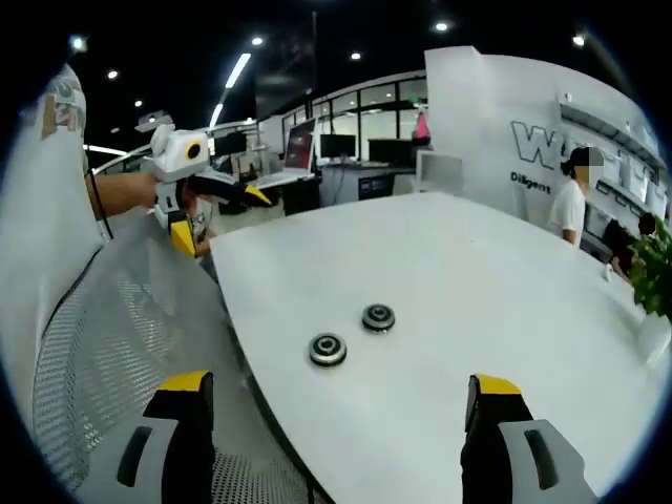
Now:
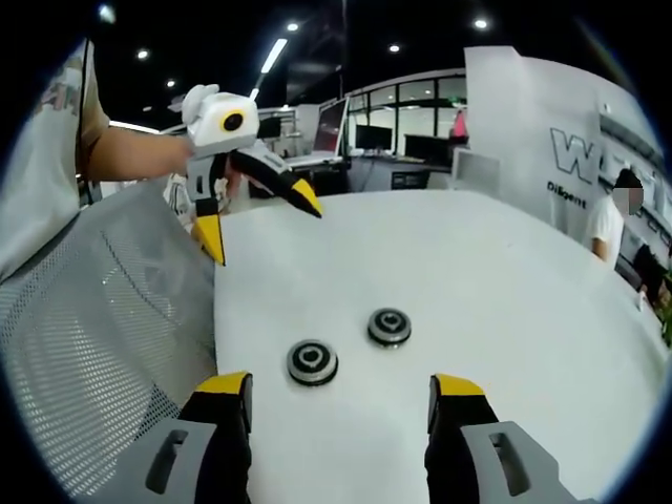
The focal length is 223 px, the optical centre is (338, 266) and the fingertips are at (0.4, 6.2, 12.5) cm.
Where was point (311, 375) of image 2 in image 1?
[329, 357]
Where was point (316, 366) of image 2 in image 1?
[331, 351]
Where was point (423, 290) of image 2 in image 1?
[401, 287]
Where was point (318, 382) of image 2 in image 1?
[334, 363]
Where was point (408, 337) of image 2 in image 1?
[394, 323]
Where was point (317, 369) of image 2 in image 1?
[332, 353]
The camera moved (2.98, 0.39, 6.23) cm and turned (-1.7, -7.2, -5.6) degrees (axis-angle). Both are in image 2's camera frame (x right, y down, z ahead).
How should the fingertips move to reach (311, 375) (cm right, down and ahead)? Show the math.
Match in image 1: (329, 357)
Lens distortion: small
Corrected for the turn = (329, 357) rotated by (1.7, 7.2, 5.6) degrees = (349, 349)
Shift in x = 349 - 311 = 38 px
Pixels from centre = 349 - 338 = 11 px
Depth = (focal length · move right - pixels from centre · move ahead) / shift = (223 · 2.98 - 11 · 6.23) / 38 = (664.54 - 68.53) / 38 = 596.01 / 38 = 15.7 cm
Right of the camera ≈ -2.1 cm
Down from the camera ≈ 8.4 cm
From the fingertips = (right, down, depth) - fingertips = (-2.1, 8.4, 15.7) - (0.4, 6.2, 12.5) = (-2.5, 2.2, 3.2) cm
Would closing now pinch that exact spot? no
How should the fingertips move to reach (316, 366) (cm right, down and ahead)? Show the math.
Match in image 1: (331, 351)
Lens distortion: small
Corrected for the turn = (331, 351) rotated by (1.7, 7.2, 5.6) degrees = (351, 344)
Shift in x = 351 - 316 = 35 px
Pixels from centre = 351 - 338 = 13 px
Depth = (focal length · move right - pixels from centre · move ahead) / shift = (223 · 2.98 - 13 · 6.23) / 35 = (664.54 - 80.99) / 35 = 583.55 / 35 = 16.7 cm
Right of the camera ≈ -1.8 cm
Down from the camera ≈ 8.1 cm
From the fingertips = (right, down, depth) - fingertips = (-1.8, 8.1, 16.7) - (0.4, 6.2, 12.5) = (-2.2, 1.9, 4.2) cm
Would closing now pinch that exact spot? no
